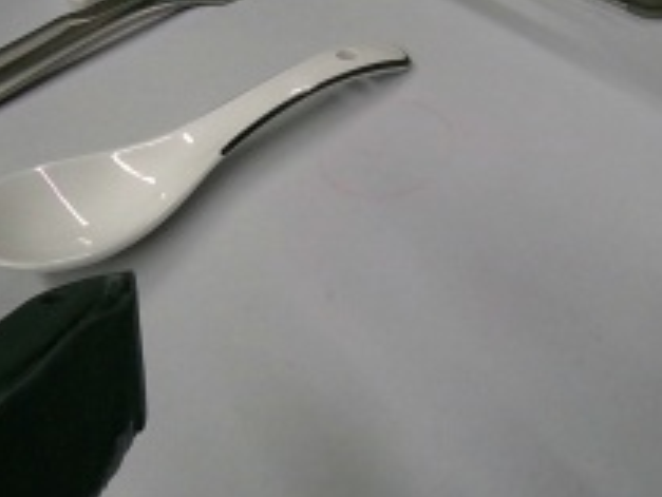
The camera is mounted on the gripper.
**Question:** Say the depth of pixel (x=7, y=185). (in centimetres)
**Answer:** 19.8 centimetres.

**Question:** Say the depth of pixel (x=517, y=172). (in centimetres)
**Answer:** 18.2 centimetres.

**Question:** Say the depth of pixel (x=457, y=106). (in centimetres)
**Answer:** 20.3 centimetres.

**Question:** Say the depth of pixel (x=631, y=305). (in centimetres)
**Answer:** 15.1 centimetres.

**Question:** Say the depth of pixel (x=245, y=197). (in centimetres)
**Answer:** 19.7 centimetres.

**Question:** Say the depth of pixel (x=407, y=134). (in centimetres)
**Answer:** 19.9 centimetres.

